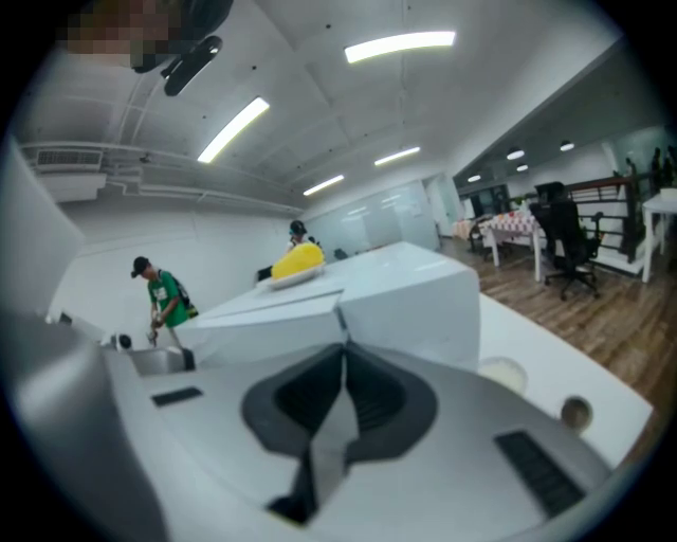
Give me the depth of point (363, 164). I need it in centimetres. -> The camera is 489.3 cm from point (363, 164).
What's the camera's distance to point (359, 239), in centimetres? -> Point (359, 239) sits about 531.3 cm away.
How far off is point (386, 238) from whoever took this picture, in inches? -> Roughly 197.8 in from the viewpoint.
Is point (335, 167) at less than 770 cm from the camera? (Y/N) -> Y
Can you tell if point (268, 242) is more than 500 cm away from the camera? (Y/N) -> N
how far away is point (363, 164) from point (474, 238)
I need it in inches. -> approx 162.7 in
